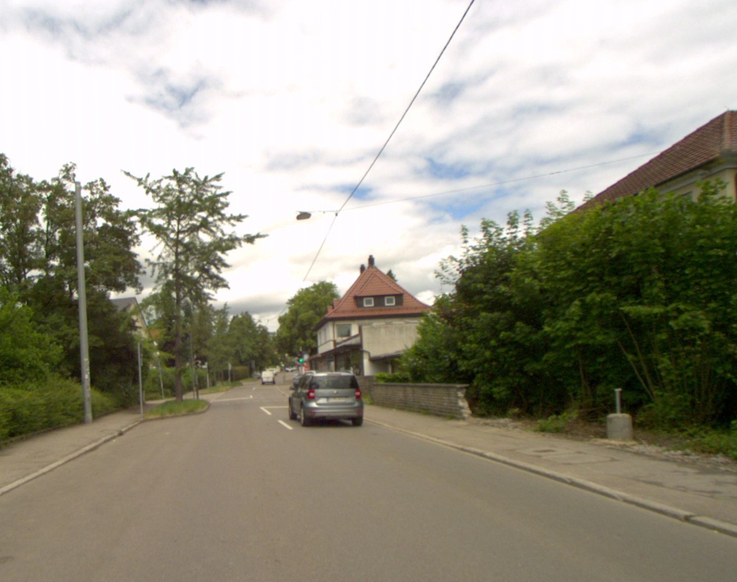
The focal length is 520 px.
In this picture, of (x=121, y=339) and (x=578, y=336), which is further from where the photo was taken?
(x=121, y=339)

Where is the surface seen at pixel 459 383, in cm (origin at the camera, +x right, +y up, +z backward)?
(273, -309, -1831)

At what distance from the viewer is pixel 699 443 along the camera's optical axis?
10.8 metres

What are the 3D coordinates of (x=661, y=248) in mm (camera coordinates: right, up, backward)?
(5226, 664, -12044)

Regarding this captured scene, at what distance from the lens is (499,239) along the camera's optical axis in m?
15.8

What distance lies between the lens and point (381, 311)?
51538 mm

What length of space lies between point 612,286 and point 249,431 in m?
9.48

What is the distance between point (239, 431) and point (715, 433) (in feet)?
34.7

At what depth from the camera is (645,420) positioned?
1332cm

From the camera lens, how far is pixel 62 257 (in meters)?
23.3

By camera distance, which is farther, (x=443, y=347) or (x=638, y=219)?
(x=443, y=347)

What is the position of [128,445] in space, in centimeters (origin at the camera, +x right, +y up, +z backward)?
(-644, -409, -1267)

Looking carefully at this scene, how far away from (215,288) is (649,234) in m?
18.8

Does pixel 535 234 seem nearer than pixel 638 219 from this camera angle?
No

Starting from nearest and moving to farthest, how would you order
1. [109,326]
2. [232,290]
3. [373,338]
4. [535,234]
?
[535,234], [109,326], [232,290], [373,338]

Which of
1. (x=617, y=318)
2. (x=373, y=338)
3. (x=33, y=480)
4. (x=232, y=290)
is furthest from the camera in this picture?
(x=373, y=338)

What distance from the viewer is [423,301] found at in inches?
2103

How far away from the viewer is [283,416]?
19260 mm

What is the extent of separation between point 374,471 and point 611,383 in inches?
311

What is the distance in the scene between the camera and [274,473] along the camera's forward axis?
8170mm

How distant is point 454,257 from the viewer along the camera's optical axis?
17355 mm

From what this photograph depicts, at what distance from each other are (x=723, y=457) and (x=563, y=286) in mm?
5241

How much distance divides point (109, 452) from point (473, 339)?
10.4 meters
